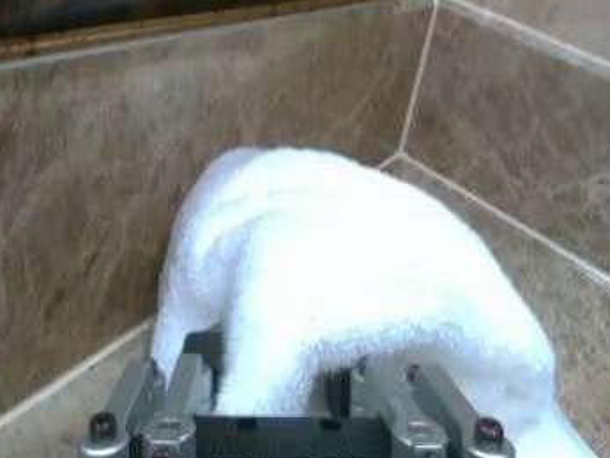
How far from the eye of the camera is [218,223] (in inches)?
8.53

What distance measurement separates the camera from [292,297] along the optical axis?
0.611 ft

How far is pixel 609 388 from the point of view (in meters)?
0.373

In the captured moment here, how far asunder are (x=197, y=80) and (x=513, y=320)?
15.1 centimetres

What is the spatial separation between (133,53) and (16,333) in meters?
0.094

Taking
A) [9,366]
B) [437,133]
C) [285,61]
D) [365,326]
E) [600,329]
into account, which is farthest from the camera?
[437,133]

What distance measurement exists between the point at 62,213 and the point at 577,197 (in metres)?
0.395

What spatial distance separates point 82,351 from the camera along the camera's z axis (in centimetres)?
25.1

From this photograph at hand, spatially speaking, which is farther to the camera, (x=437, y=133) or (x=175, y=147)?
(x=437, y=133)

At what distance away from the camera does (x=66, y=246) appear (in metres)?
0.223

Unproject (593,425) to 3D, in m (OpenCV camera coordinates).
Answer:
(0.157, 0.080, 0.343)

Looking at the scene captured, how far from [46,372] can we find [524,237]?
0.379 metres

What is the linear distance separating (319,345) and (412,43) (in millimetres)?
327

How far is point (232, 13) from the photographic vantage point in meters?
0.269

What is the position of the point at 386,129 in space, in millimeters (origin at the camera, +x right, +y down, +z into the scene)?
(65, -62, 479)

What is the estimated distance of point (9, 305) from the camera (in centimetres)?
20.8

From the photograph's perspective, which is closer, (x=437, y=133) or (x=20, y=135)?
(x=20, y=135)

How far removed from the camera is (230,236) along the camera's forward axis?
0.210m

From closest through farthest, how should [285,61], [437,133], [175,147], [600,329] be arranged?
1. [175,147]
2. [285,61]
3. [600,329]
4. [437,133]

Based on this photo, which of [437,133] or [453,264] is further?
[437,133]

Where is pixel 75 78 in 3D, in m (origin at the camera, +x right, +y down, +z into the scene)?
(-0.086, -0.042, 0.204)

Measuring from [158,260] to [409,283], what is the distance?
0.427 ft

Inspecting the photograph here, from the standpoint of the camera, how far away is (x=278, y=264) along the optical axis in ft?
0.634
